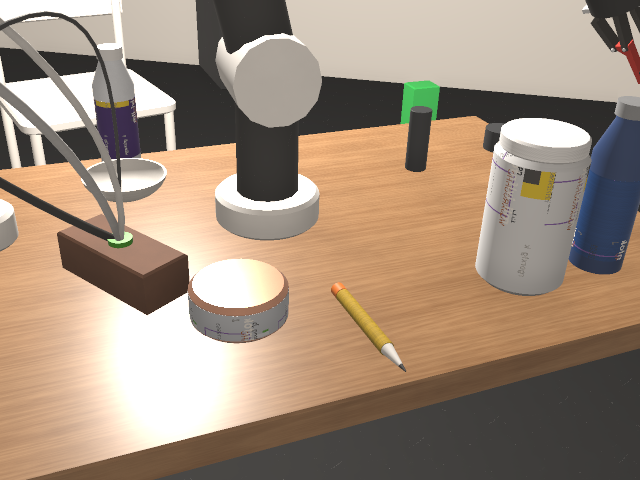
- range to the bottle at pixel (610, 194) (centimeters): 65.4
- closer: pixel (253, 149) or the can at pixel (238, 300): can at pixel (238, 300)
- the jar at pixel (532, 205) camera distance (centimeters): 60.5
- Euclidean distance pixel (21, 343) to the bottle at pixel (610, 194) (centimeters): 53.2
